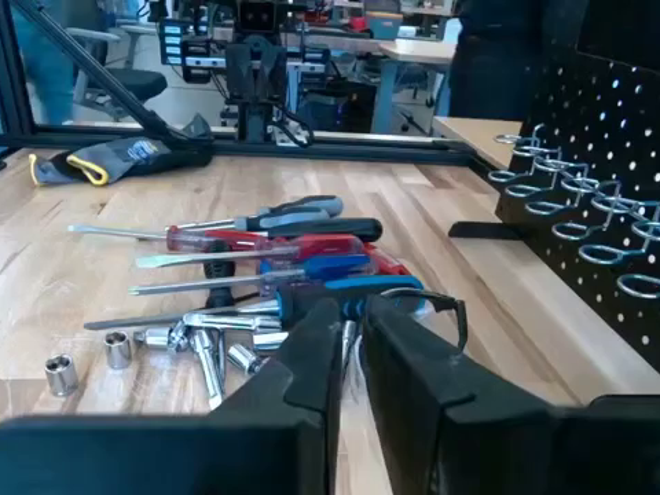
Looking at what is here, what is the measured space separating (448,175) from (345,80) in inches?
88.20

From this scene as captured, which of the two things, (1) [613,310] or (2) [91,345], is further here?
(1) [613,310]

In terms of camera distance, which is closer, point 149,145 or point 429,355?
point 429,355

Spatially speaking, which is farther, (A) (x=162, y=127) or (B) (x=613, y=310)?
(A) (x=162, y=127)

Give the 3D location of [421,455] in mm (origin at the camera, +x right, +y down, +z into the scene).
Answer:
(14, 32, 69)

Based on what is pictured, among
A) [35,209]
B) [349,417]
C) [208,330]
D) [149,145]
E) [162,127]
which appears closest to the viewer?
[349,417]

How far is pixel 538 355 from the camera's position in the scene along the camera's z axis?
35.5 centimetres

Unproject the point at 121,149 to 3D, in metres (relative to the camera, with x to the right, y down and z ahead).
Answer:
(-0.296, -0.140, 0.610)

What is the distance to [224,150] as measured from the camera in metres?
0.71

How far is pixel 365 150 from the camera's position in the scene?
2.470 ft

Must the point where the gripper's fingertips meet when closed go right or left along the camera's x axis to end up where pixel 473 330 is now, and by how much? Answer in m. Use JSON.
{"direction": "right", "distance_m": 0.114}

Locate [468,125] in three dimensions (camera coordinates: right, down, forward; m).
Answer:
(0.331, -0.293, 1.087)

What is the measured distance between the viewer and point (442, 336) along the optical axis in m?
0.36

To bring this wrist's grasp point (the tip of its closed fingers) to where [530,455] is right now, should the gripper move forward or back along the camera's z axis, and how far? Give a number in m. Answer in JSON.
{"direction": "back", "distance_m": 0.068}

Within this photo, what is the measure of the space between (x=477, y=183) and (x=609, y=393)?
432 millimetres

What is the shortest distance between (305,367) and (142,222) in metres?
0.46

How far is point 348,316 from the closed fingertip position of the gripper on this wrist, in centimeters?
23.6

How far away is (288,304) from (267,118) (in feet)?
1.52

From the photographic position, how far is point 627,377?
344 mm

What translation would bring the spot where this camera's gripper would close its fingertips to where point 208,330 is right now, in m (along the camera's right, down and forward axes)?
(-0.090, 0.042, 0.202)

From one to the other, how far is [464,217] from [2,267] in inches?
20.04

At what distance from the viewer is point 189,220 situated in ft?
1.63

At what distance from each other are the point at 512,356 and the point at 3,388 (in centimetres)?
35.4

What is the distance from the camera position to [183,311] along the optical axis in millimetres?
353

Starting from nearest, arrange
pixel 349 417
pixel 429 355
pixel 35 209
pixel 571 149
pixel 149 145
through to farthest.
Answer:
pixel 429 355
pixel 349 417
pixel 571 149
pixel 35 209
pixel 149 145

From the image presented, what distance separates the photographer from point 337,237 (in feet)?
1.38

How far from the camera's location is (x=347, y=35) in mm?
2171
